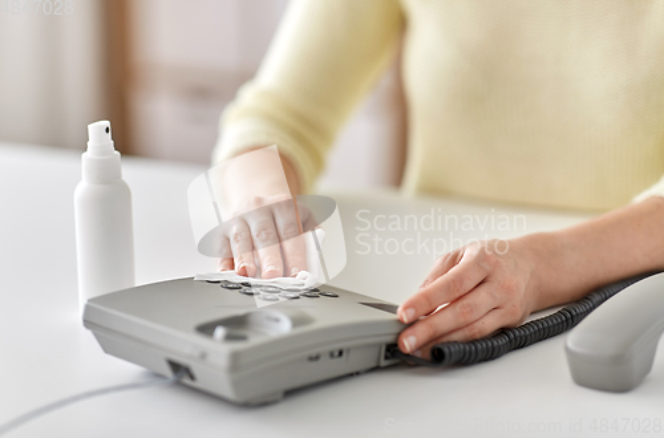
Check which of the coiled phone cord at (518,333) and the desk phone at (243,335) is farther from the camera.
a) the coiled phone cord
b) the desk phone
-> a) the coiled phone cord
Quick one: depth of the white spray bottle at (102,219)?
a) 57.7 cm
b) 88.5 cm
-> b) 88.5 cm
The point at (404,356) closer than 30 cm to the lens?
a) Yes
b) No
-> b) No
the point at (654,203) further from lens than the white tissue at (278,282)
a) No
b) Yes
-> b) Yes
i need the depth for the point at (400,278)
a) 25.5 cm
b) 50.9 cm
c) 101.7 cm
-> c) 101.7 cm
Find out if the point at (286,220) is farther than 40 cm from the camera
a) Yes
b) No
-> a) Yes
In the actual world, the desk phone at (243,335) is how far from the coiled phone cord at (518,333)?
a) 23.1 cm
b) 69.4 cm
c) 13.4 cm
d) 40.1 cm
-> a) 23.1 cm
